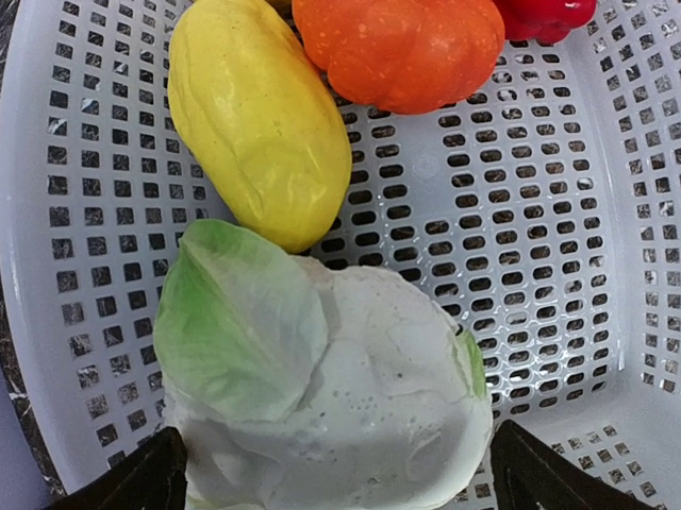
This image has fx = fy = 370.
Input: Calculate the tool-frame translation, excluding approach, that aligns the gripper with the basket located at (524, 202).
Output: 0.085 metres to the right / 0.049 metres up
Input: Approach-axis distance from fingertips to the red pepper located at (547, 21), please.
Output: 0.074 metres
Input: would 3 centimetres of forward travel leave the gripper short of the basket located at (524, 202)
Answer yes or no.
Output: yes
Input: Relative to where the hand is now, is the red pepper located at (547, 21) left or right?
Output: right
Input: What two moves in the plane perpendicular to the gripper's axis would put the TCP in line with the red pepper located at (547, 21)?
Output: 0.084 metres to the right / 0.129 metres up
